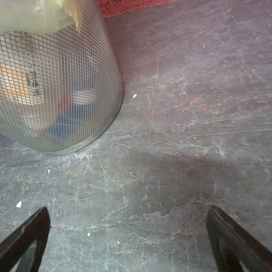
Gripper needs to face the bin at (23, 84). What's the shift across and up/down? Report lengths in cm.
left 9.5 / up 5.0
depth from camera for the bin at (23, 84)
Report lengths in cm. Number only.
15.3
